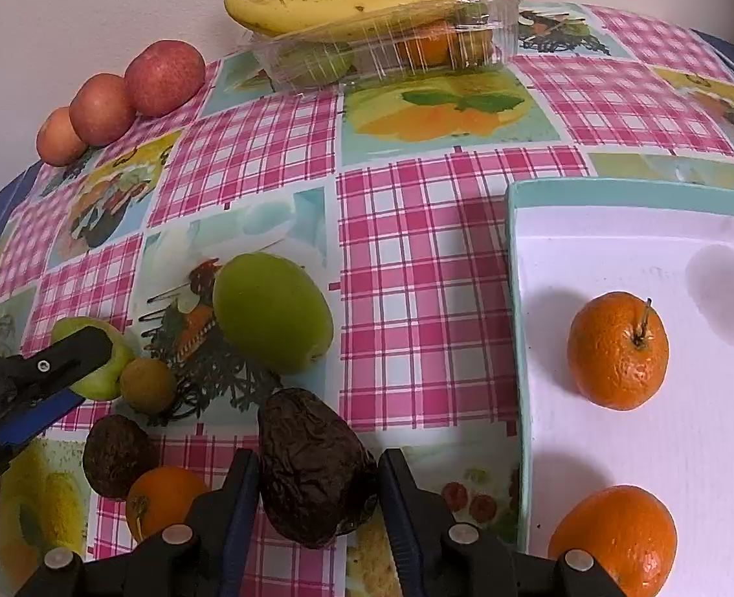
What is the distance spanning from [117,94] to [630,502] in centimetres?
45.2

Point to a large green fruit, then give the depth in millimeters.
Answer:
(273, 312), 129 millimeters

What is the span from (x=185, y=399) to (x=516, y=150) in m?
0.193

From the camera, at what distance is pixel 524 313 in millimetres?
139

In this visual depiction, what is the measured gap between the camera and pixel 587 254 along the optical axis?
14.4 centimetres

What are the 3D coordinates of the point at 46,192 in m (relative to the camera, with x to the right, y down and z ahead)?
(-0.343, -0.135, 0.323)

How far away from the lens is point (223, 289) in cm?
13.6

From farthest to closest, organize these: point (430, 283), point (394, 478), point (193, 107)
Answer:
point (193, 107), point (430, 283), point (394, 478)

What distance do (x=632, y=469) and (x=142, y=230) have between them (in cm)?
27.6

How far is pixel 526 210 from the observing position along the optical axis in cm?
14.2

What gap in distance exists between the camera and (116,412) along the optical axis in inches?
6.45

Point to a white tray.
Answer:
[705, 477]

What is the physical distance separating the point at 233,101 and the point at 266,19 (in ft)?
0.336

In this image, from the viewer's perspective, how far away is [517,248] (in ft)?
0.496

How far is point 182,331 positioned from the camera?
0.177m

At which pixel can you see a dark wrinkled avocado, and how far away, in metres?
(314, 467), 0.098 metres

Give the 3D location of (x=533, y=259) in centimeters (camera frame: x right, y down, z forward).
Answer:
(6.6, -1.7, 14.8)

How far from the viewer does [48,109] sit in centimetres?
35.2

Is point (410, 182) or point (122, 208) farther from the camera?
point (122, 208)

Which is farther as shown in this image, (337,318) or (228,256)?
(228,256)

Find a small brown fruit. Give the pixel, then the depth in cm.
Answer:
(147,384), 14.3 cm
